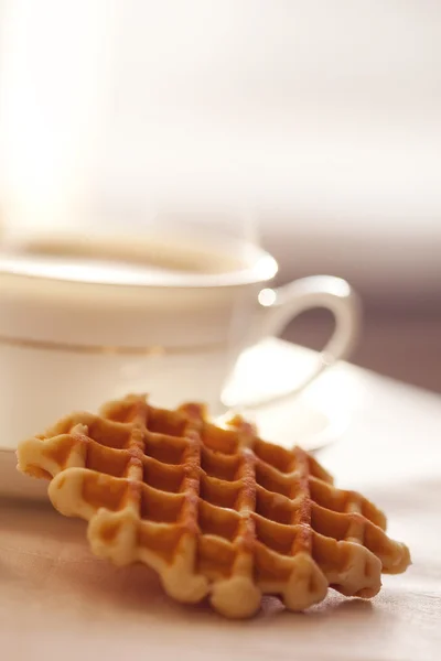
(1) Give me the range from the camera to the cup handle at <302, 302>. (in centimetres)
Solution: 47 centimetres from the camera.
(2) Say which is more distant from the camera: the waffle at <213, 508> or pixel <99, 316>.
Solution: The farther one is pixel <99, 316>.
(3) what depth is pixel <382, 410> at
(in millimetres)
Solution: It's roughly 493 millimetres from the lens.
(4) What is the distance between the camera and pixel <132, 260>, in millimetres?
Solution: It's 478 millimetres away.
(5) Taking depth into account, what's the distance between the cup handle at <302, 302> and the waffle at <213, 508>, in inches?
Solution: Best guess: 6 inches.
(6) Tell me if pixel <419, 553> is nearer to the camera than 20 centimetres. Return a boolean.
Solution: false
